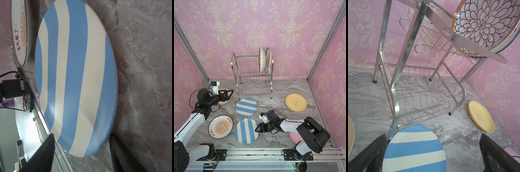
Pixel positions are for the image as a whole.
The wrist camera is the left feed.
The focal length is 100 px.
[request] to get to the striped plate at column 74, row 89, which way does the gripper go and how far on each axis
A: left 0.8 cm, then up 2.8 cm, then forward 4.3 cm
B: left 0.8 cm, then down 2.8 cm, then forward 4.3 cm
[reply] A: left 0.8 cm, then up 2.8 cm, then forward 4.3 cm
